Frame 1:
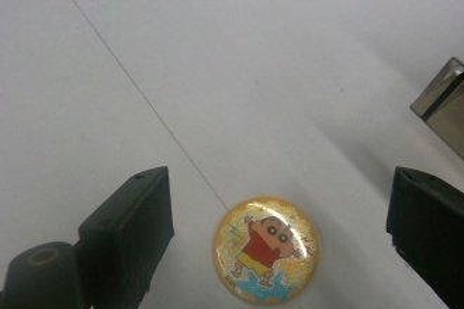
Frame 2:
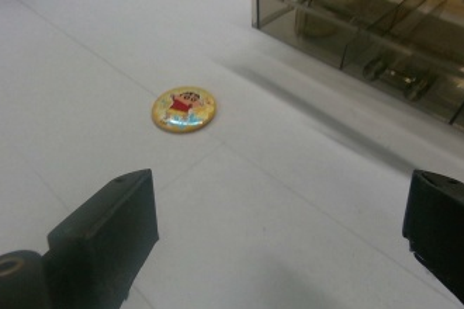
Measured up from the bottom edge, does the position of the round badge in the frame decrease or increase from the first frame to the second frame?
Increase.

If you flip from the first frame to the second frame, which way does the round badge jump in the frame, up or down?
Up.

